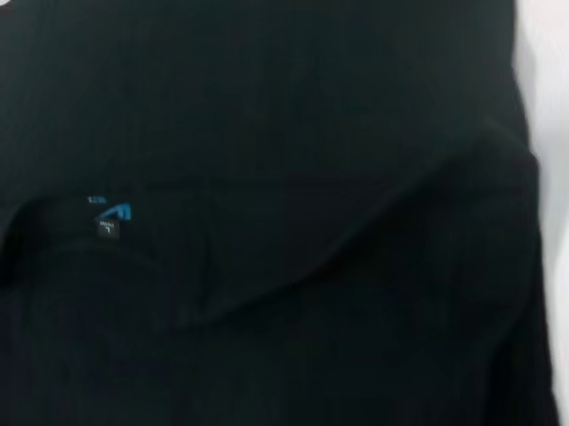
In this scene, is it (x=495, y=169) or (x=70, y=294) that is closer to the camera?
(x=495, y=169)

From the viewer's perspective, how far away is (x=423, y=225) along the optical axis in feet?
0.820

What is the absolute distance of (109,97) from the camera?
0.419m

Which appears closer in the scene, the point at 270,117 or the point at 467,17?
the point at 467,17

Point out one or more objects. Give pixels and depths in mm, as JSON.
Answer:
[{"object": "label", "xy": [114, 214], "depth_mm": 367}, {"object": "shirt", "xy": [310, 132], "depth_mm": 304}]

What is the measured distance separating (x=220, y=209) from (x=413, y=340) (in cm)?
14.0

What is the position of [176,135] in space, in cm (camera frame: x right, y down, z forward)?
(-7.6, -5.3, 36.3)

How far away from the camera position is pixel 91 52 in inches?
17.88

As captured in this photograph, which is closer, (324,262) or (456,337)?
(456,337)

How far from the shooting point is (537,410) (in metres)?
0.203

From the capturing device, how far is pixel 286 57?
13.16 inches

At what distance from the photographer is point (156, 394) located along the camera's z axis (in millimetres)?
297

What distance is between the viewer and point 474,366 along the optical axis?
0.219 m

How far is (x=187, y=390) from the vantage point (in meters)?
0.288

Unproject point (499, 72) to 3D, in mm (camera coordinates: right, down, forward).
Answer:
(99, -67, 257)

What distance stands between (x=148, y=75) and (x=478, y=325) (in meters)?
0.295

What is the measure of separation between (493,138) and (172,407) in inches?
8.34

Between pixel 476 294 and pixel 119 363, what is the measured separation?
20.8 centimetres
